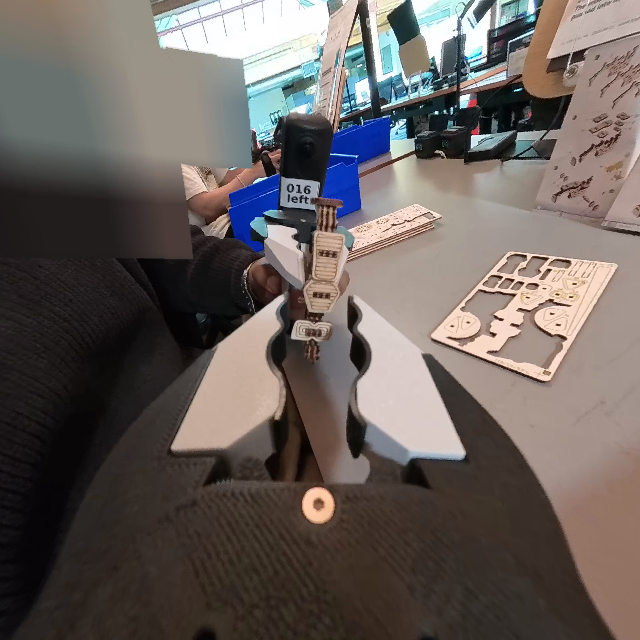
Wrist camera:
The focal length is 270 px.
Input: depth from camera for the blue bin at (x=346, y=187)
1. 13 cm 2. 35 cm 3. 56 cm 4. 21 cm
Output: 3.
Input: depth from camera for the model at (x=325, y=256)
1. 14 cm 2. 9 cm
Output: 1.
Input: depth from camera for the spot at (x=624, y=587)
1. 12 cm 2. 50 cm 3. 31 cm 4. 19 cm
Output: 1.
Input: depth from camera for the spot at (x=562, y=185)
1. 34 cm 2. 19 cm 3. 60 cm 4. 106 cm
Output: 1.
